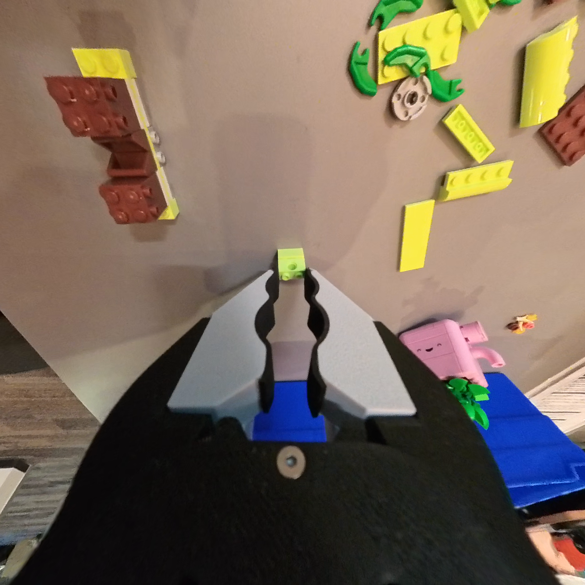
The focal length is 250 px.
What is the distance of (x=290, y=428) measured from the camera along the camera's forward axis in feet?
0.713

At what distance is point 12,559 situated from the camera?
131.14 inches

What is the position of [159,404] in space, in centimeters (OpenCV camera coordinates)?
(-3.5, 2.9, 6.4)

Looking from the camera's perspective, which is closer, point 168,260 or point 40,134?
point 40,134

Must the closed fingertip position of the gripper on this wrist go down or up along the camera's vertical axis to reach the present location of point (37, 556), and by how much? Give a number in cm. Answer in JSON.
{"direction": "down", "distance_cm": 5.9}

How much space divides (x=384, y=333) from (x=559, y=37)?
0.134 meters

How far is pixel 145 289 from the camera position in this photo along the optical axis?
0.170m

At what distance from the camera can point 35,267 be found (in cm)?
15.2

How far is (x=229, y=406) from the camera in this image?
0.065 meters

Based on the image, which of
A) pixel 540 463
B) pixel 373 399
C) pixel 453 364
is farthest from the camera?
pixel 540 463

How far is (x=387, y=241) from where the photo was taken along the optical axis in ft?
0.523

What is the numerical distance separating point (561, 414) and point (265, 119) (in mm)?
571

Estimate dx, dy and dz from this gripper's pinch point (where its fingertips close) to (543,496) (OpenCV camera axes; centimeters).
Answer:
(25.0, 21.8, 9.1)

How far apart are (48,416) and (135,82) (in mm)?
2299

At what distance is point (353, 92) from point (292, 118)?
2.9 cm

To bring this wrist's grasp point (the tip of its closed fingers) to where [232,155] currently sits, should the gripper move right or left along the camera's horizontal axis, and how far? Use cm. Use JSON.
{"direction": "left", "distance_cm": 3.0}

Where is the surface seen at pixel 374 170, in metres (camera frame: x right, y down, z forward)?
(0.044, -0.065, 0.131)

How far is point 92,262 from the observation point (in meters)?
0.153

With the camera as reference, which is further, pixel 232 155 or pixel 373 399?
pixel 232 155

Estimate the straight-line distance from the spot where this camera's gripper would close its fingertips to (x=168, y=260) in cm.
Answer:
7.9

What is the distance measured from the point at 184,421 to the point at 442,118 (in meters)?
0.162

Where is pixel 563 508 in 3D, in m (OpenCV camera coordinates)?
(1.572, 1.251, 1.424)

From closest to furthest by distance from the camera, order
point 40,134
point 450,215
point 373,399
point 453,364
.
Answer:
point 373,399, point 40,134, point 450,215, point 453,364

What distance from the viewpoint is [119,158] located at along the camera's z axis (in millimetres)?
107

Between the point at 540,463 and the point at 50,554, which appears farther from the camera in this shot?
the point at 540,463

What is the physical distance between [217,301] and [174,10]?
0.144 metres

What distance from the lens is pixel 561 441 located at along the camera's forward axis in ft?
0.715
